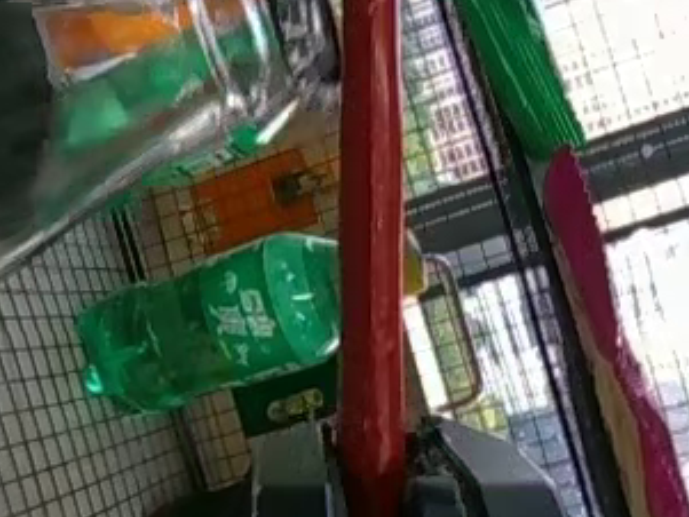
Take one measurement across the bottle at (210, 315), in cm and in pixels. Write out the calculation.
Actual size: about 5.5 cm
Endpoints: (196, 268), (232, 386)
Size in the image = sqrt((232 - 196)^2 + (386 - 268)^2) = 123 px
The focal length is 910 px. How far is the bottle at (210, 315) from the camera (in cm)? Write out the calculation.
Depth = focal length * actual size / size in the image = 910 * 5.5 / 123 = 40.7 cm
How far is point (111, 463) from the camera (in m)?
0.40
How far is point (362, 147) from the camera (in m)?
0.08
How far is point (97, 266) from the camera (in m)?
0.45
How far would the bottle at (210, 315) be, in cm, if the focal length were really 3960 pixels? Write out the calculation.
Depth = focal length * actual size / size in the image = 3960 * 5.5 / 123 = 177.1 cm
